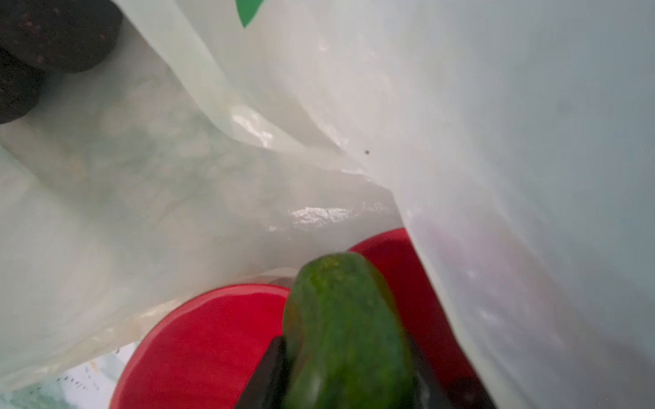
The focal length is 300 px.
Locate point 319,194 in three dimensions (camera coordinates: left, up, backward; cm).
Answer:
(0.3, 0.5, -14.9)

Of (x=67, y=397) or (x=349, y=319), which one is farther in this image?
(x=67, y=397)

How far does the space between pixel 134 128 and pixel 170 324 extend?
0.109 m

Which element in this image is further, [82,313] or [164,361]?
[82,313]

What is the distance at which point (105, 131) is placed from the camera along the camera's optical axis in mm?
165

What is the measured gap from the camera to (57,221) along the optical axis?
167mm

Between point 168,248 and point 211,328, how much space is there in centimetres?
6.6

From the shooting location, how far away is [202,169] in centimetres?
15.8

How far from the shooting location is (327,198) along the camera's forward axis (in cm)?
14.9

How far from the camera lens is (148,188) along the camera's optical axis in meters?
0.162

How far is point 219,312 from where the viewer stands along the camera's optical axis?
108mm

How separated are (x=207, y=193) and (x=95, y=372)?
0.100 meters

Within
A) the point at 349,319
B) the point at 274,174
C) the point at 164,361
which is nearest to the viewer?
the point at 349,319

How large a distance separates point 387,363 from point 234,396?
3.46 inches

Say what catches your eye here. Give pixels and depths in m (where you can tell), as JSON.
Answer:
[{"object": "red flower-shaped plate", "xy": [199, 360], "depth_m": 0.118}, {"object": "plastic bag", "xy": [535, 150]}]

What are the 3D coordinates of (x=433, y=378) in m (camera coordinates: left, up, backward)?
(-0.027, -0.041, -0.078)

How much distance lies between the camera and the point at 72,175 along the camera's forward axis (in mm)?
167

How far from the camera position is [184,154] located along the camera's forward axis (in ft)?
0.524
